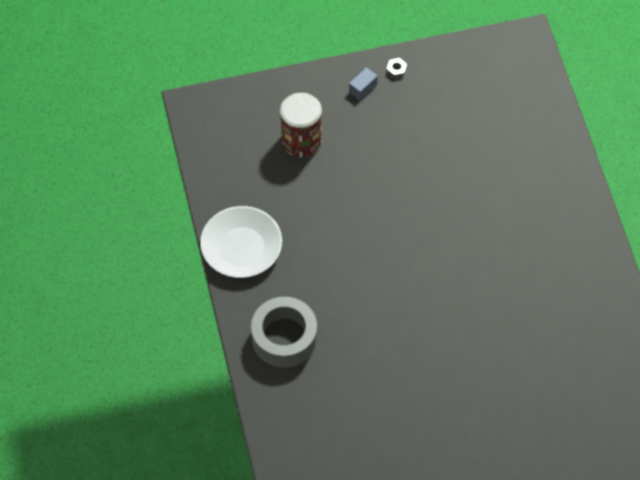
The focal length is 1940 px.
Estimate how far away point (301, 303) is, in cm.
337.4
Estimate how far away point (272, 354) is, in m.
3.330
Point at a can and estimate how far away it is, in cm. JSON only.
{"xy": [301, 124], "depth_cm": 348.2}
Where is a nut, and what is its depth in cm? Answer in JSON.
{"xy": [396, 64], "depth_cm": 366.7}
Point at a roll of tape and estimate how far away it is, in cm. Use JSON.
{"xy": [284, 312], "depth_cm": 339.2}
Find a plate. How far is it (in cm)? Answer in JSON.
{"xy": [241, 241], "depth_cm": 348.6}
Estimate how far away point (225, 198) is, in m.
3.535
